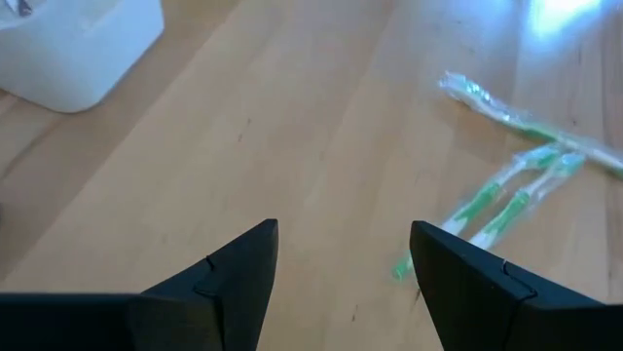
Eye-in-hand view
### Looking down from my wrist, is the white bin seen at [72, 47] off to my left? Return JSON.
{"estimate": true}

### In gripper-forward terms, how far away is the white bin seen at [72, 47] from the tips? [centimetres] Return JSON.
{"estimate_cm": 11.4}

